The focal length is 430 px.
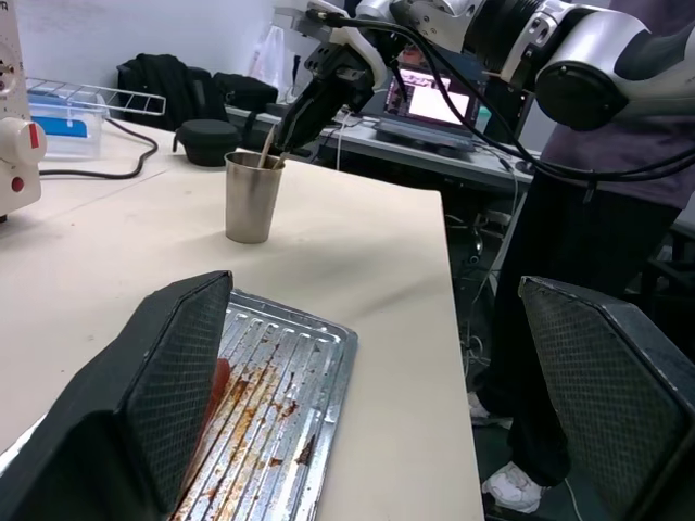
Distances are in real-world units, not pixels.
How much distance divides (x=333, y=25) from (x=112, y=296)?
273 millimetres

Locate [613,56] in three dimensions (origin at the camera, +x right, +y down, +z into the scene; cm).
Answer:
(19.6, -15.3, 30.6)

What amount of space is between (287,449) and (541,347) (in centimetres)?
17.4

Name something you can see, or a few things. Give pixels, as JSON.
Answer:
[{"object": "person", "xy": [620, 218]}]

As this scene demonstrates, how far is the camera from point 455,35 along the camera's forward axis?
0.361 m

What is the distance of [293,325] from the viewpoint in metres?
0.323

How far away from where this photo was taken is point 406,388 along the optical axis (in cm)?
29.7

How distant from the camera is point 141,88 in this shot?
101.5 cm

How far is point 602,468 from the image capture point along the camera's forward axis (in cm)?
7.1

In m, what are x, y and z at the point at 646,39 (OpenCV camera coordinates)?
(0.217, -0.162, 0.300)

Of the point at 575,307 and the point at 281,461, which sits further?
the point at 281,461

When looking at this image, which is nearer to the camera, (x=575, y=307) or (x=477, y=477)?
(x=575, y=307)

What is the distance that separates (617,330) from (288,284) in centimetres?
33.2

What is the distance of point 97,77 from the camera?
89.0 cm

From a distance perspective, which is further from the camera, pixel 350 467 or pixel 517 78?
pixel 517 78

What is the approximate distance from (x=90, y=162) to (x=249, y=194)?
0.986 feet

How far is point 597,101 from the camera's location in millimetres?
319

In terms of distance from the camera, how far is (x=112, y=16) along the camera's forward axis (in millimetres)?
886
